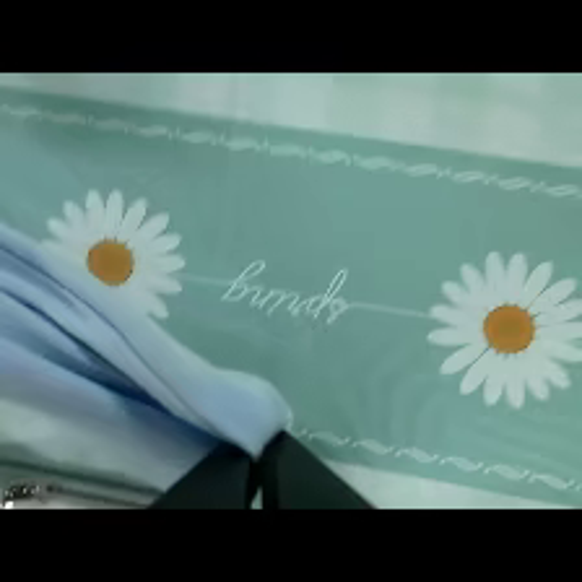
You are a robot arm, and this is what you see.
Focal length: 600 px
<question>Please report the distance between the lens and point x=339, y=141. I need it in cm. Just the number.</question>
<answer>46.3</answer>
<question>Tell me the distance from the viewpoint to point x=284, y=258. I need it in cm. Just the number.</question>
<answer>47.1</answer>
<question>In three-dimensional space, how far apart are point x=268, y=253 and point x=339, y=141 in cm? Just the number.</question>
<answer>10.2</answer>
<question>How far does the camera sit from point x=268, y=253 in cm? Just the number.</question>
<answer>47.2</answer>
